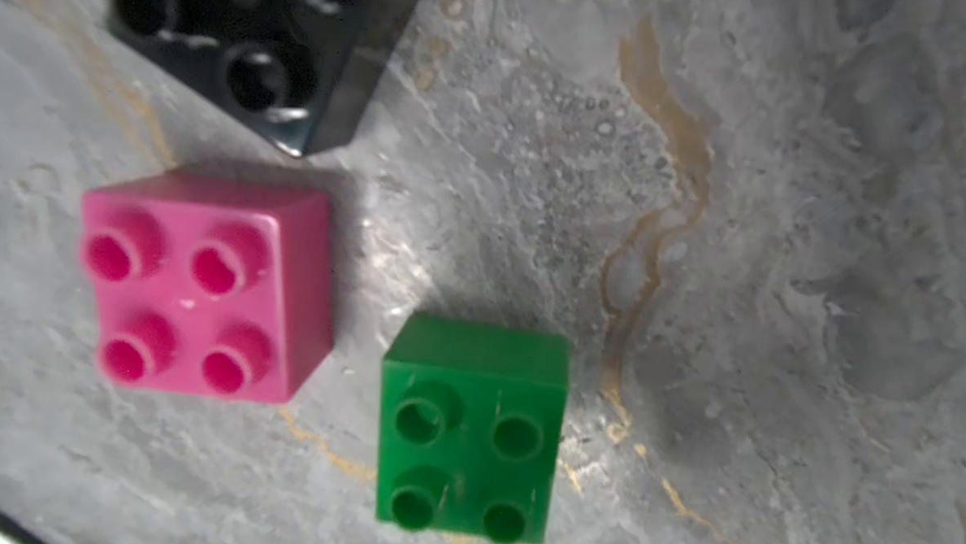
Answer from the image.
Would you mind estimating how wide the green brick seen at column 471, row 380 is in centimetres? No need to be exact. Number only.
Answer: 3
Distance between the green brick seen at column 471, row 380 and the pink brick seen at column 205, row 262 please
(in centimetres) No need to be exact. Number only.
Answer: 5
